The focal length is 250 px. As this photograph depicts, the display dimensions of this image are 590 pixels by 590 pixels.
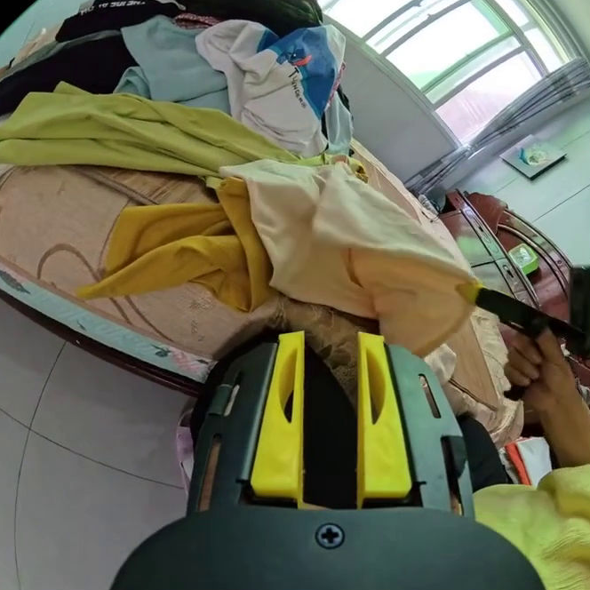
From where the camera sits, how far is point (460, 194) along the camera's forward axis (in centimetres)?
243.6

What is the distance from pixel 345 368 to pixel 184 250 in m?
0.381

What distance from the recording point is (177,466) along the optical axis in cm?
71.3

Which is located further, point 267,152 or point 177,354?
point 267,152

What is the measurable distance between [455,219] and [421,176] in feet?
3.605

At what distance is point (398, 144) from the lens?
2.751 meters

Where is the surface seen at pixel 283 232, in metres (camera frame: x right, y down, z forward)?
(-0.019, -0.100, 0.397)

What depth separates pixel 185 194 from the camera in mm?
430

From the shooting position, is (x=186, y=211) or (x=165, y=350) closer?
(x=186, y=211)

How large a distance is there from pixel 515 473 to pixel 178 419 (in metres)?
1.423

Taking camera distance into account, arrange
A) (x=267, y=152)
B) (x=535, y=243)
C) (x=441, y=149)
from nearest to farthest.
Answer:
(x=267, y=152)
(x=535, y=243)
(x=441, y=149)

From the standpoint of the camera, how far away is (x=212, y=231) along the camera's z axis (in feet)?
1.231

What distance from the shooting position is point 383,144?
9.141 ft

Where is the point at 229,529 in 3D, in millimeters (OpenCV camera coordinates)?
(-18, 52, 40)

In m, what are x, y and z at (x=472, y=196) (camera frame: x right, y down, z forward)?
(2.036, -1.278, 2.427)

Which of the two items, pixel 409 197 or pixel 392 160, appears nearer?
pixel 409 197

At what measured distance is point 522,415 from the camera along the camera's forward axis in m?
0.835

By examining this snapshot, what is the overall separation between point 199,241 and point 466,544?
13.67 inches

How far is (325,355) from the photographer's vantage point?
48.9 centimetres

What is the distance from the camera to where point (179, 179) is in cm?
44.5

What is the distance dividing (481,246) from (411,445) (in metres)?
2.364

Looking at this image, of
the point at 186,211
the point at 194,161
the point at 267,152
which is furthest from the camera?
the point at 267,152

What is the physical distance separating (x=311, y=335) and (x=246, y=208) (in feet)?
0.824
